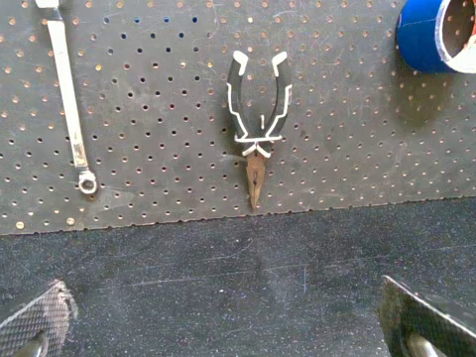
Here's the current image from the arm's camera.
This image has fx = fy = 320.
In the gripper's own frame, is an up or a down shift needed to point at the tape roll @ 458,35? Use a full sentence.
To aim directly at the tape roll @ 458,35, the end effector must shift, in its own frame, up.
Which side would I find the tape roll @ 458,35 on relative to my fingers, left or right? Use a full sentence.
To line up with the tape roll @ 458,35, the gripper must shift right.
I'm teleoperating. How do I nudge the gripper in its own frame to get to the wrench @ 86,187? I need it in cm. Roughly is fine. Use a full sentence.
The fingertips will meet the wrench @ 86,187 after a gripper-frame move of 15 centimeters to the left, 9 centimeters down and 22 centimeters forward.
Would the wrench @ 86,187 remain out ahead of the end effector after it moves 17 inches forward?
no
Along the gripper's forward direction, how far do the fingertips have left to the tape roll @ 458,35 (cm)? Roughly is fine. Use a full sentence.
The gripper's remaining advance to be level with the tape roll @ 458,35 is 31 centimeters.
